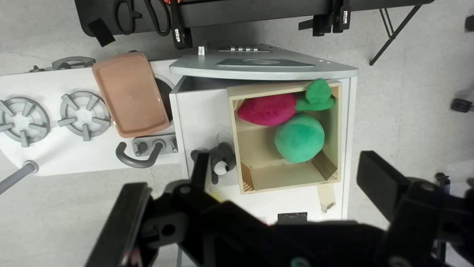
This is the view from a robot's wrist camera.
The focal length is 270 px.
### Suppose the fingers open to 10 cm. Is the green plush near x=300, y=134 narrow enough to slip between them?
yes

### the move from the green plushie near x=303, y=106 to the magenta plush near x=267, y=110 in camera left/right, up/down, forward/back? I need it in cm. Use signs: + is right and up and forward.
-4.6, -0.6, -0.5

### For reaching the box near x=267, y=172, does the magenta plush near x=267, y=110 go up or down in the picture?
down

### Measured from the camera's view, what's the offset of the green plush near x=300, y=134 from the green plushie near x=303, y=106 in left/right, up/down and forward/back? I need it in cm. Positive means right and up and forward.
-0.4, -3.4, 0.1

